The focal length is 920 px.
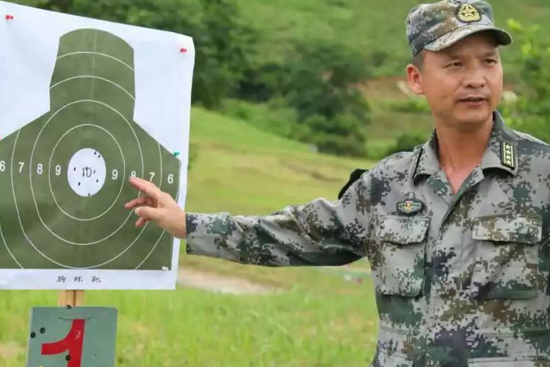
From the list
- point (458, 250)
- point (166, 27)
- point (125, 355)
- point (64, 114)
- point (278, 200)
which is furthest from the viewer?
point (278, 200)

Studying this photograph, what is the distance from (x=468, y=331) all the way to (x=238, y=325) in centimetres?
376

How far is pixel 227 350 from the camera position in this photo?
188 inches

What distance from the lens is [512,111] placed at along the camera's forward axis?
487 inches

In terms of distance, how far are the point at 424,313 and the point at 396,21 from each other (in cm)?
2117

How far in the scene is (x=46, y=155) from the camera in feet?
7.34

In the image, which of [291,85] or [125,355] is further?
[291,85]

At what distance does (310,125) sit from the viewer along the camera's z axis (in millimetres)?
14059

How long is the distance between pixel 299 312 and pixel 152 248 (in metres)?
3.77

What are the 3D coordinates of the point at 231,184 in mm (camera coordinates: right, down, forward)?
(-481, 12, 10207)

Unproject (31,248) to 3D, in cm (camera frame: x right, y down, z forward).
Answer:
(-58, 15, 221)

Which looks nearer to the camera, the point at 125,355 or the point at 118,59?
the point at 118,59

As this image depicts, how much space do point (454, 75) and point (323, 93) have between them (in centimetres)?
1354

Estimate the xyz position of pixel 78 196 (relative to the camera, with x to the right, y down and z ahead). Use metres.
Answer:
(-0.48, 0.03, 2.26)

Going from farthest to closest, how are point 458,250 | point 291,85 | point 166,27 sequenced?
point 291,85 > point 166,27 > point 458,250

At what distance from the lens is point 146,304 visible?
5.46m

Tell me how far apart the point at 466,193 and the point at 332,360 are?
3.30 meters

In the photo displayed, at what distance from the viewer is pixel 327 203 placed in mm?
1939

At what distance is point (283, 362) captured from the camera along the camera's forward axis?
15.5 ft

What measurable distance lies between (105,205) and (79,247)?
4.8 inches

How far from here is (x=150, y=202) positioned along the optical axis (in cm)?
224

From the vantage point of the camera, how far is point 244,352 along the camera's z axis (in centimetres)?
477

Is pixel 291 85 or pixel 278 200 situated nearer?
pixel 278 200
